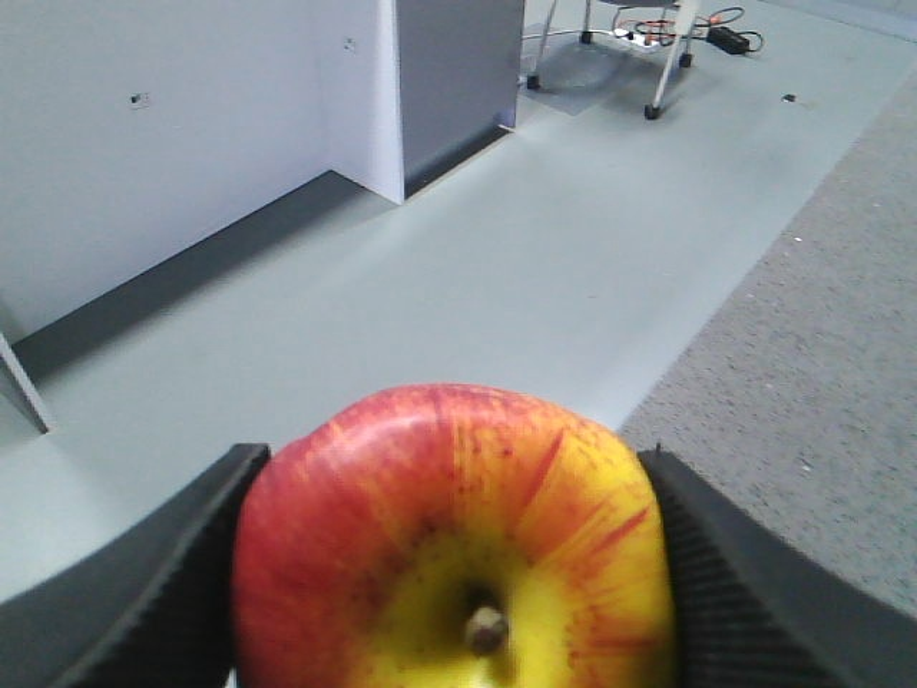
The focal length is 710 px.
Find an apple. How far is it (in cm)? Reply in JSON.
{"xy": [456, 536], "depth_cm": 9.2}
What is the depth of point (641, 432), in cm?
56.0
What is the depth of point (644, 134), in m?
2.54
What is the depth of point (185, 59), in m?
1.75
